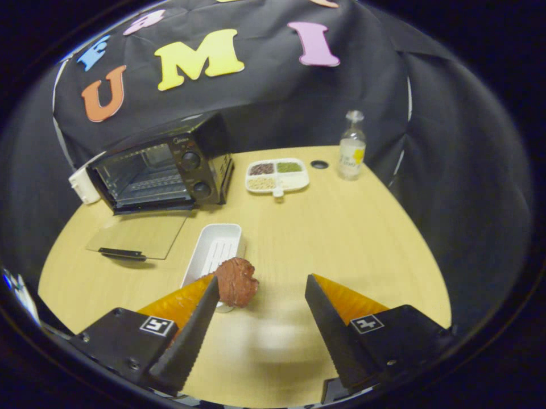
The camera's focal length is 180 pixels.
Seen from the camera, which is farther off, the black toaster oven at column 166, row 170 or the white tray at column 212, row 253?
The black toaster oven

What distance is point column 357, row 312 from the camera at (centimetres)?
7.8 centimetres

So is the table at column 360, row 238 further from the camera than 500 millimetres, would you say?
No

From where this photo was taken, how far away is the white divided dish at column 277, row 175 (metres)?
0.462 metres

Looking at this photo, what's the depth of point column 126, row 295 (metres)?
0.210 metres

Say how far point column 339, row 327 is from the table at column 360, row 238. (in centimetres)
26.2 centimetres

